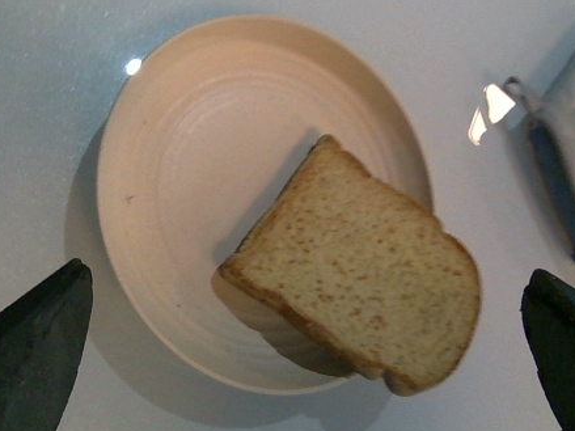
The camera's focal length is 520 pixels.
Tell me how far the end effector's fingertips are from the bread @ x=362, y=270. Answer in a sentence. The distance from the fingertips to the bread @ x=362, y=270 is 212 mm.
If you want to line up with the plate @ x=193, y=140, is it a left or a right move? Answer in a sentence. The plate @ x=193, y=140 lies to the gripper's left.
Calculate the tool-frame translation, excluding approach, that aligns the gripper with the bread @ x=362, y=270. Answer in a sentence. To line the gripper up with the bread @ x=362, y=270 in its own frame, it should move 53 mm to the right and 132 mm down.
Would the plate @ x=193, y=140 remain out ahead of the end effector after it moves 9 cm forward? yes
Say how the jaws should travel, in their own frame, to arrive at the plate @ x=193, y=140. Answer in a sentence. The fingertips will meet the plate @ x=193, y=140 after a gripper-frame move of 47 mm to the left, 73 mm down and 208 mm forward.
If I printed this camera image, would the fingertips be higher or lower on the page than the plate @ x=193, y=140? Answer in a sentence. In the camera image, the fingertips appear lower than the plate @ x=193, y=140.
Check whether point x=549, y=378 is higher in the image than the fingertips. No.
